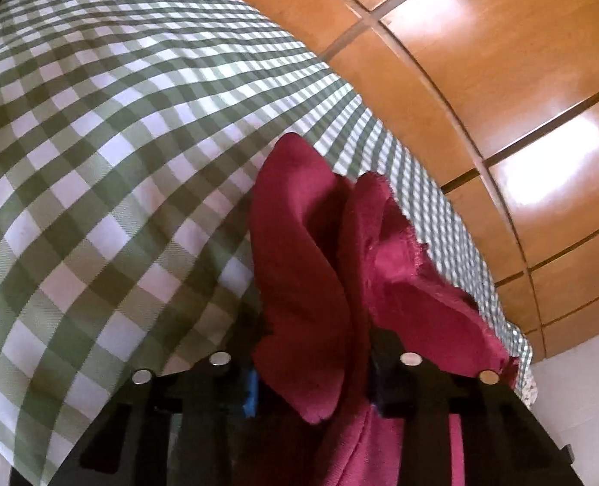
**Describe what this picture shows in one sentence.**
A black gripper is at a crumpled dark red cloth lying on a green and white checked fabric, with shiny orange-brown tiles in the background.

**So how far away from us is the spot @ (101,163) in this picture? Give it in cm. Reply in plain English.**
It's roughly 9.1 centimeters from the lens.

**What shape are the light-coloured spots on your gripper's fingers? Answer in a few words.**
Round, like small discs.

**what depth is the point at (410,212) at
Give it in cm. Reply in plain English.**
Its depth is about 34.1 centimeters.

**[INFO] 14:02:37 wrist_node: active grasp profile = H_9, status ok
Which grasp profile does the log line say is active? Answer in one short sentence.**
The active grasp profile is H_9.

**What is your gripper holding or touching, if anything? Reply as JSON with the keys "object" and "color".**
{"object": "cloth", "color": "dark red"}

